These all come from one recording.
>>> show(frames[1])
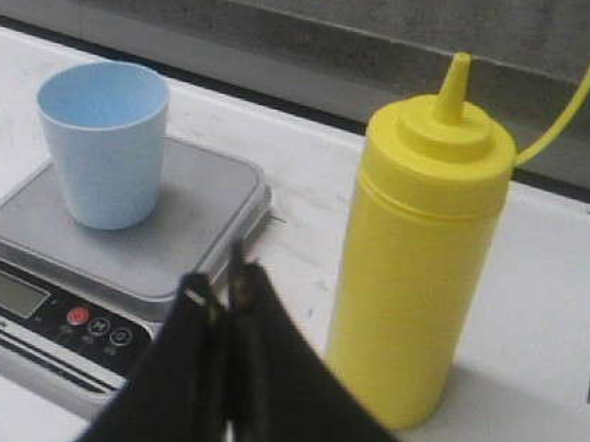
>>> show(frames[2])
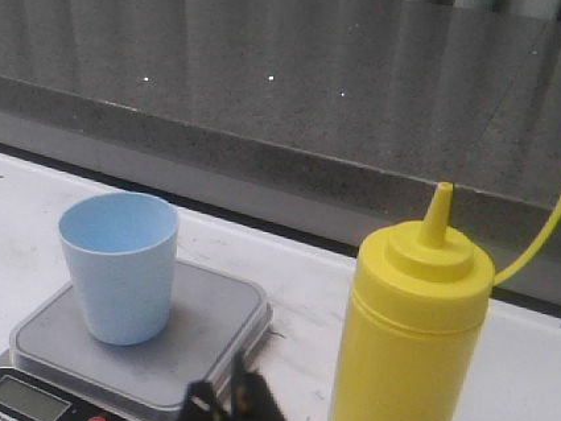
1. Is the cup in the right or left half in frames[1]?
Left
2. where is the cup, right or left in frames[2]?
Left
